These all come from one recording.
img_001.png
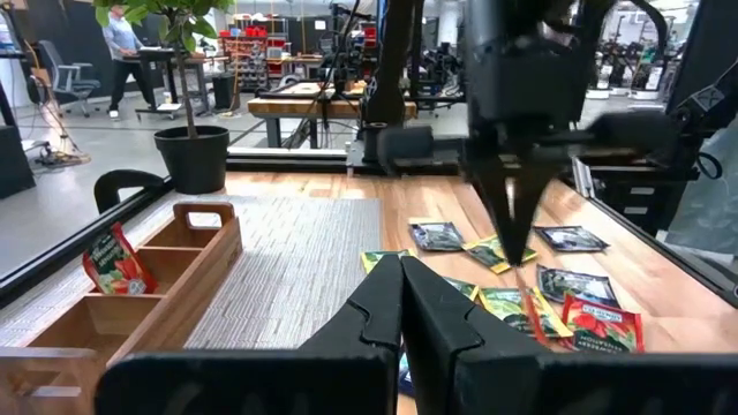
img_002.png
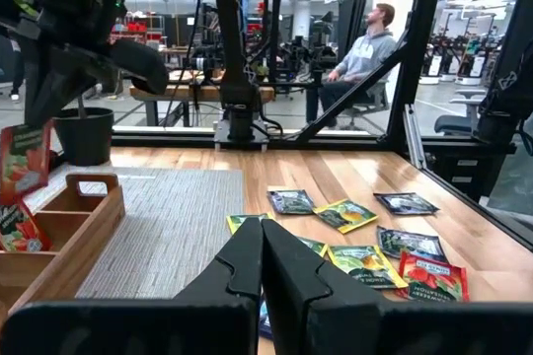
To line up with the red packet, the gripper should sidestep right.
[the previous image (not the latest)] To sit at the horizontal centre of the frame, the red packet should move left.
